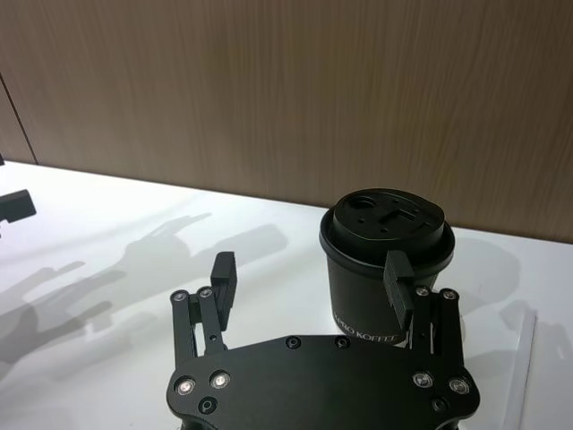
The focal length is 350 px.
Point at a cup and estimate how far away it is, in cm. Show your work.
Location: (363, 278)
Edges: (327, 256), (438, 273)
Span in the image = √((438 - 327)² + (273 - 256)²) = 112 px
Physical span ≈ 6.8 cm
Distance from the camera = focal length · physical span / span in the image = 350 · 6.8 / 112 = 21.2 cm
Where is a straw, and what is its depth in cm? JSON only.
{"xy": [526, 356], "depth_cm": 26.4}
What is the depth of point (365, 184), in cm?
41.8
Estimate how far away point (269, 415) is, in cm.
9.8
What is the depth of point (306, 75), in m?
0.378
